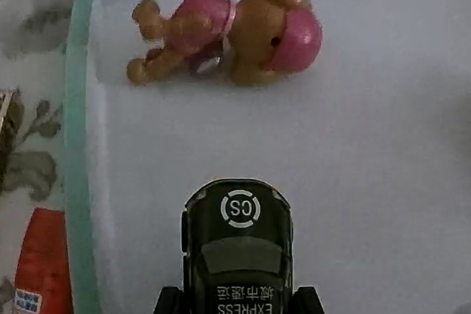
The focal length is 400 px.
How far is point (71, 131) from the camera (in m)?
0.139
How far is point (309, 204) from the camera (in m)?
0.157
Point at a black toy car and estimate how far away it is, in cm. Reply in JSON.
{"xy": [237, 229], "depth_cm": 11.0}
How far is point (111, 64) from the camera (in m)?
0.178
